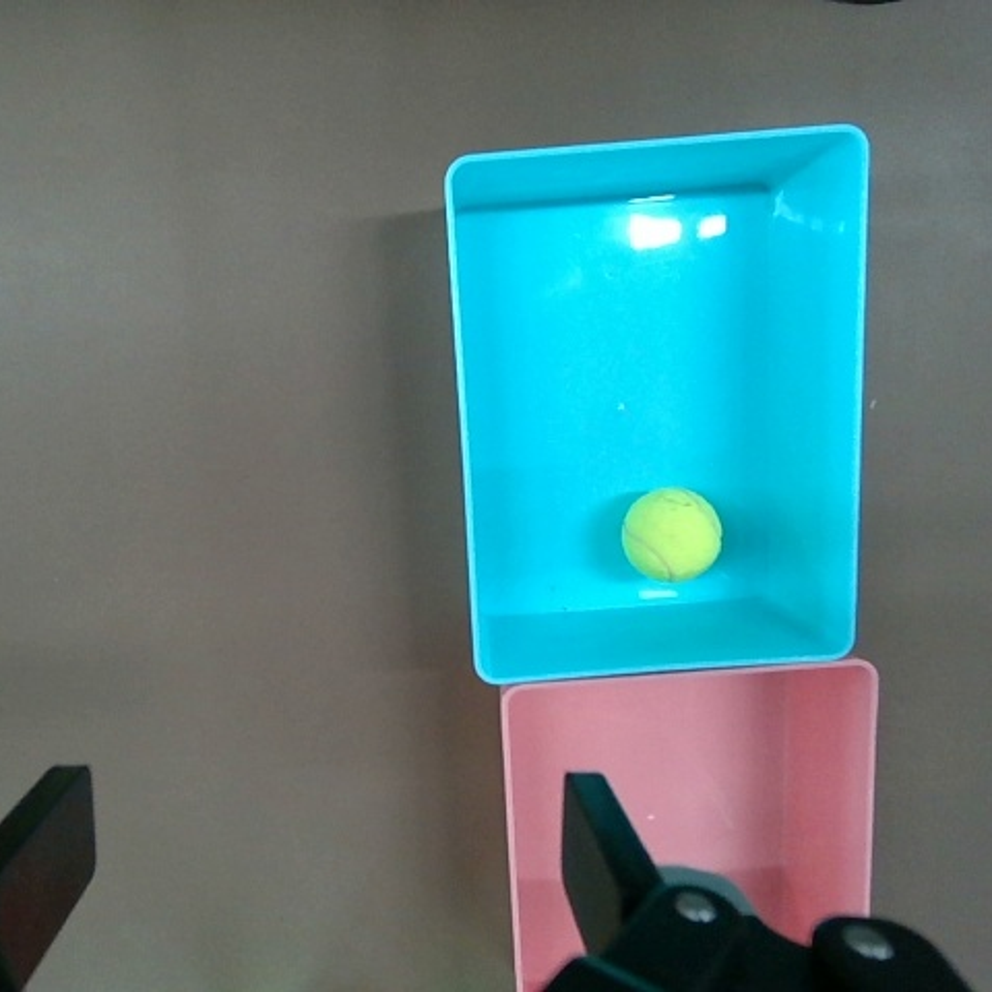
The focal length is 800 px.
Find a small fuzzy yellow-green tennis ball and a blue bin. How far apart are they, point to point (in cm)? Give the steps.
Small fuzzy yellow-green tennis ball: pixel (674, 528), depth ~ 53.4 cm
Blue bin: pixel (660, 294), depth ~ 55.9 cm
Gap in the image plane ~ 16.3 cm
Depth gap = 55.9 - 53.4 = 2.5 cm
Distance = sqrt(gap in the image plane**2 + depth gap**2) = sqrt(16.3**2 + 2.5**2) = 16.5 cm
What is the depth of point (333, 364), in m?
0.57
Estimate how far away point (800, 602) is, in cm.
55.2
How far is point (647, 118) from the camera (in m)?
0.54
